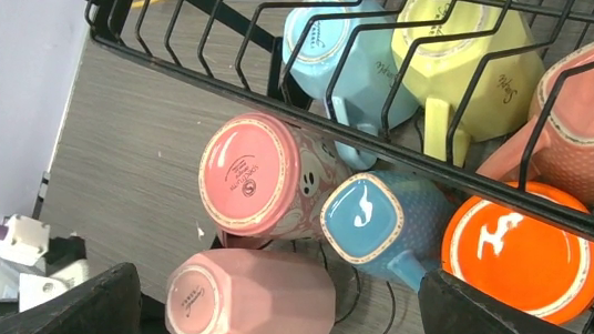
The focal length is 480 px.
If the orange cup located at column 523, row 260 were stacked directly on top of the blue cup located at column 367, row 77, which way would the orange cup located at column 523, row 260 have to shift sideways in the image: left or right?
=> left
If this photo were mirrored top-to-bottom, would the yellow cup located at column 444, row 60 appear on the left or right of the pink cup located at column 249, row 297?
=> right
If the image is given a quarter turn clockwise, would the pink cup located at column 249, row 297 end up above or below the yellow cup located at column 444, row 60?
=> above
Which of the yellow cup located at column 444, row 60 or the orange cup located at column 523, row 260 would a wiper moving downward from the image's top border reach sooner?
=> the yellow cup
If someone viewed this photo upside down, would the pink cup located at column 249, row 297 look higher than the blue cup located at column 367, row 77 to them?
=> yes
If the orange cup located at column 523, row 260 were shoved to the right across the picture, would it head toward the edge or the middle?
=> the edge
